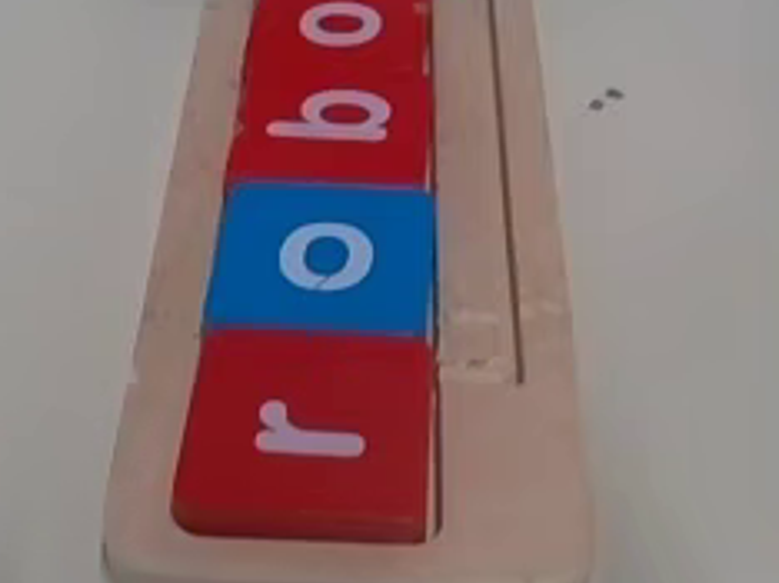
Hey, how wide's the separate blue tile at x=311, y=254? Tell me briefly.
Around 0.031 m, I'd say.
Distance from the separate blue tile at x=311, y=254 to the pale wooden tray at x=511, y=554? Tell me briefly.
It comes to 0.054 m.
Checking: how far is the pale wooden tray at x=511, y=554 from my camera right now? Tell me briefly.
Maybe 0.160 m.
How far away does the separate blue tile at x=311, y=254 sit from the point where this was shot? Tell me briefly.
I'd say 0.190 m.
